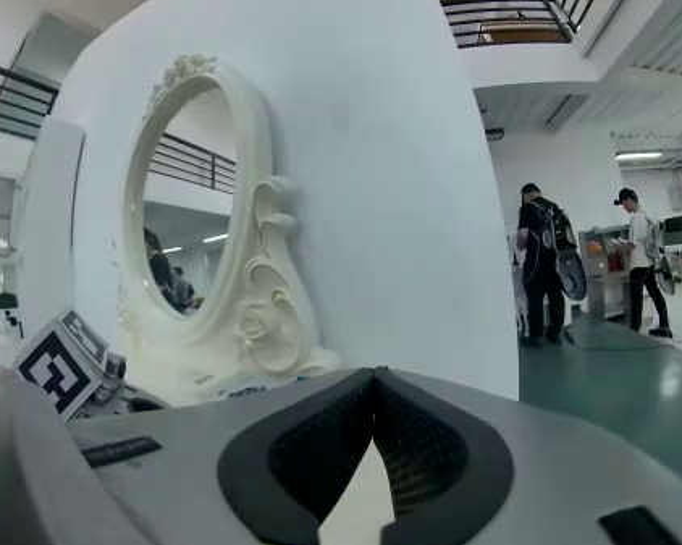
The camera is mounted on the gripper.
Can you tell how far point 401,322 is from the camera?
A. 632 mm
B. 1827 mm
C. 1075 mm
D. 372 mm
D. 372 mm
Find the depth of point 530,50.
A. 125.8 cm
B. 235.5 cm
A. 125.8 cm
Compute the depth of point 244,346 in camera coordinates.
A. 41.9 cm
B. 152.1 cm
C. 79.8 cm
A. 41.9 cm
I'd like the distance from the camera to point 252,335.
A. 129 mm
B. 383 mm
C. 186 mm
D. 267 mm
B. 383 mm
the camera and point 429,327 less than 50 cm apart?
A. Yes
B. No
A. Yes
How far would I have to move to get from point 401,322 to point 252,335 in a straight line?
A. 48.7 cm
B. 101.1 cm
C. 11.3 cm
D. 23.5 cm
D. 23.5 cm
